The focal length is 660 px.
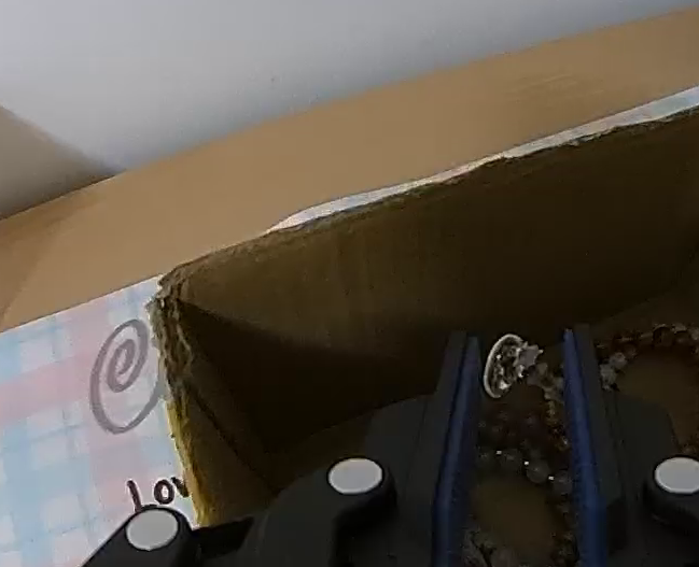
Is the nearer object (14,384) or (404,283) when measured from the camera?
(404,283)

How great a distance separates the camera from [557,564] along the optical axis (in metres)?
0.195

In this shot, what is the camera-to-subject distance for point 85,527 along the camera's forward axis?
0.227m

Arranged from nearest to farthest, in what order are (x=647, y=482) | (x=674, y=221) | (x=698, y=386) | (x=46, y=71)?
1. (x=647, y=482)
2. (x=674, y=221)
3. (x=698, y=386)
4. (x=46, y=71)

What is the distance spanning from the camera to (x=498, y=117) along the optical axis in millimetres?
327

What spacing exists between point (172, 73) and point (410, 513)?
0.926 feet

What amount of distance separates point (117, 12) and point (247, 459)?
0.701ft

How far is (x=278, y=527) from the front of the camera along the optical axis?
0.078 m

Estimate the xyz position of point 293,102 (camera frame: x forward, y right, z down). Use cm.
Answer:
(35.2, -3.3, -9.6)

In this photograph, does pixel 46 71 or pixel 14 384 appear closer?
pixel 14 384

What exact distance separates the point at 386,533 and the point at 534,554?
142 millimetres

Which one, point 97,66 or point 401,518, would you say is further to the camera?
point 97,66

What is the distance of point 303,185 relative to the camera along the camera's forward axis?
31.3 cm

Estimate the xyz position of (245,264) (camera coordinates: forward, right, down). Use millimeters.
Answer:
(141, -22, -4)

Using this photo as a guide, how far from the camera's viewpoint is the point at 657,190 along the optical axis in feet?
0.572

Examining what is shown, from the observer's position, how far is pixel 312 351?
6.97 inches

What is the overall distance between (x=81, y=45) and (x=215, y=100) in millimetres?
80

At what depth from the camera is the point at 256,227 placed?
0.301 m

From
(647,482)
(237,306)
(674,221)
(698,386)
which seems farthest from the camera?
(698,386)

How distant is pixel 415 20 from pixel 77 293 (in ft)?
0.729

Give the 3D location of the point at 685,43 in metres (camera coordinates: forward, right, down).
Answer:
(0.352, 0.204, -0.148)

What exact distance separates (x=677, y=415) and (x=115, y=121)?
292 millimetres

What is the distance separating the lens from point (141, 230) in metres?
0.308
